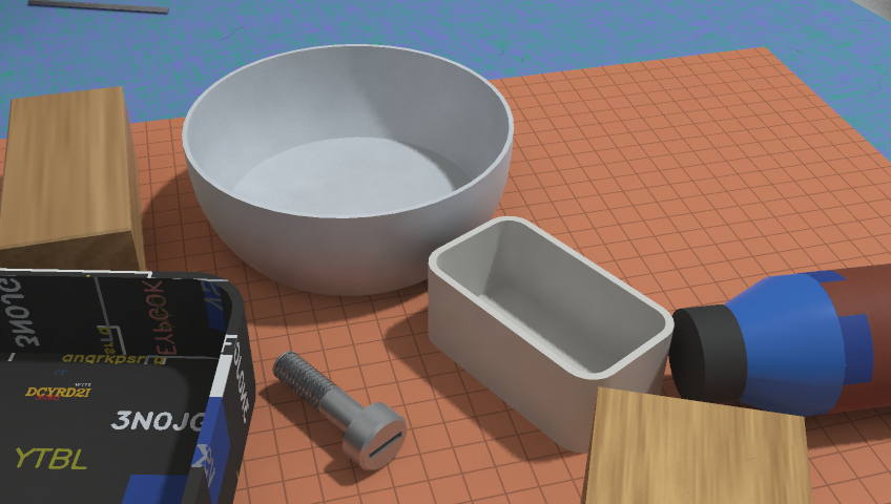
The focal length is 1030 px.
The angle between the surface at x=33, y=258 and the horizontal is 90 deg.
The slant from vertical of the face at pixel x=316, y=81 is 6 deg.
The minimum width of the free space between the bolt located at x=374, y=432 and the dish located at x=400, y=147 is 3 cm.
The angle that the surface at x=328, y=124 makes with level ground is 64 deg.
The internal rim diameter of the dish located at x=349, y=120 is 12 cm.
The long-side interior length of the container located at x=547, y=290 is 7 cm.
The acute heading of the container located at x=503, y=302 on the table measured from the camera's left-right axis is 48 deg.
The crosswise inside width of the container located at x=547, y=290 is 4 cm.
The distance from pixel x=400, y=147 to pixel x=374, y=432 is 17 cm.
